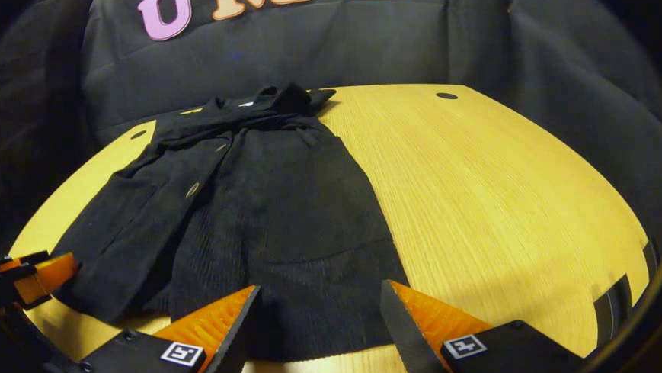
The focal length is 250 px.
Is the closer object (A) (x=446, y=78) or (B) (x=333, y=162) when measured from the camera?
(B) (x=333, y=162)

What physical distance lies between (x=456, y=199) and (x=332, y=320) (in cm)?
16.3

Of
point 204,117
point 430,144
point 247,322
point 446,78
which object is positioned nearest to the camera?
point 247,322

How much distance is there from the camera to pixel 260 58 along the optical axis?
0.70 metres

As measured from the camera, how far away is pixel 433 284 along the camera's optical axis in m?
0.15

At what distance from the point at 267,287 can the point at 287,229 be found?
0.195ft

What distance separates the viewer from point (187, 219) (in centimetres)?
20.1

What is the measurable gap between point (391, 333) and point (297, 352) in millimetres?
55

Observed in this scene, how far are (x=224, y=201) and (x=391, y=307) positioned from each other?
7.20 inches

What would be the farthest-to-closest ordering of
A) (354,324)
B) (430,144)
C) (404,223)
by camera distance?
1. (430,144)
2. (404,223)
3. (354,324)

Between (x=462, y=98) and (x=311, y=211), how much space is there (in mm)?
511

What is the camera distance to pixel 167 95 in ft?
2.50

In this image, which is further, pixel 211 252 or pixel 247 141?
pixel 247 141

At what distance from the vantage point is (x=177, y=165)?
30.9 cm

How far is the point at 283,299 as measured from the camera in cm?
14.5

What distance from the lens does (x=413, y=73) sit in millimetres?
684

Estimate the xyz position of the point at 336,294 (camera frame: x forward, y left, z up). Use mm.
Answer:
(148, -5, -78)

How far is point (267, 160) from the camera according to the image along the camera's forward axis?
0.29m

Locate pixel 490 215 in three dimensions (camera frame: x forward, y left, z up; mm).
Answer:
(191, -144, -26)

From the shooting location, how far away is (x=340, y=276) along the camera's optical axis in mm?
159

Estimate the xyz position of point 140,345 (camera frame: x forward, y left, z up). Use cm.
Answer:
(5.3, 7.0, -6.6)

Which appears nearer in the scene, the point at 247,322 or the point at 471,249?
the point at 247,322

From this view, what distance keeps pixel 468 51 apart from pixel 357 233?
2.625ft
